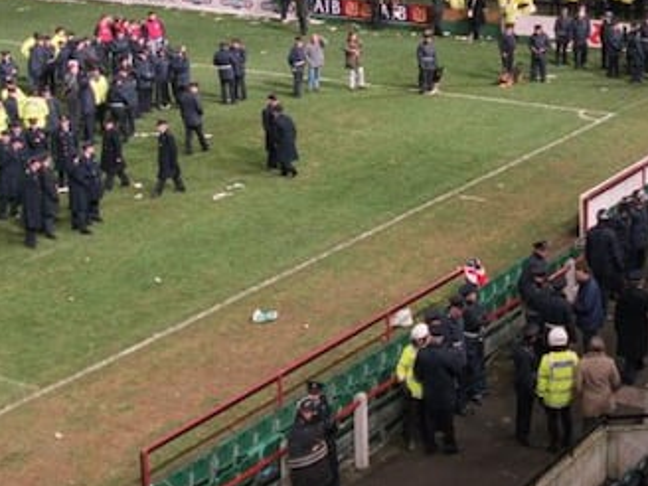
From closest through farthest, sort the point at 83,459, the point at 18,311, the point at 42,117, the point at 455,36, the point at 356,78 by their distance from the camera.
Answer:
the point at 83,459 < the point at 18,311 < the point at 42,117 < the point at 356,78 < the point at 455,36

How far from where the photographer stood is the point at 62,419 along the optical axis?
64.3 feet

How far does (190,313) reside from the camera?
22.9 metres

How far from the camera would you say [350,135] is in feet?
106

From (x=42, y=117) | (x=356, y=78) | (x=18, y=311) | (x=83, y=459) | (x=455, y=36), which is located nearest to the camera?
(x=83, y=459)

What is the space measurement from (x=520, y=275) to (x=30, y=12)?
29631 mm

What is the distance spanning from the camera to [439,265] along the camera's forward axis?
24572 mm

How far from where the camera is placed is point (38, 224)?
2579 cm

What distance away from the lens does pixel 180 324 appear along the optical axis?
22.5 metres

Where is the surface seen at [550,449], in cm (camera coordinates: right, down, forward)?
(249, 228, 1799)

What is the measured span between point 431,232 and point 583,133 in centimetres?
717

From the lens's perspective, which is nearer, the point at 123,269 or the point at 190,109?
the point at 123,269

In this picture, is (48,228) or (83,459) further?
(48,228)

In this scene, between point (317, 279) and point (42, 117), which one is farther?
point (42, 117)

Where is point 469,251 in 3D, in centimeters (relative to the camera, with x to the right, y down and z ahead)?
(223, 14, 2512)

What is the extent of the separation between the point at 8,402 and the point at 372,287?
5.88 m

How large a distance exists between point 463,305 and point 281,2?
87.9ft

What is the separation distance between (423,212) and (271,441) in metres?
11.1

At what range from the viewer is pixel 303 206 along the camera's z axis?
27628 mm

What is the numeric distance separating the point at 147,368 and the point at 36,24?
2614cm

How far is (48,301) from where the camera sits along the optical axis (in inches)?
924

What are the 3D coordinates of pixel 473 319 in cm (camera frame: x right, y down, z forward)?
(171, 88, 1877)

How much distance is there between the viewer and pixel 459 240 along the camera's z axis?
25734 mm
